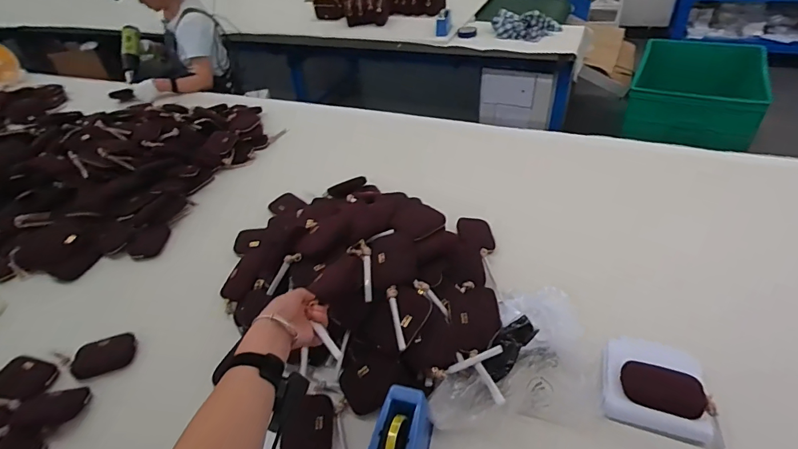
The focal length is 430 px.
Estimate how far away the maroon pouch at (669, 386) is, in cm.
70.6
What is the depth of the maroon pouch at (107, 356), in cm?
87.8
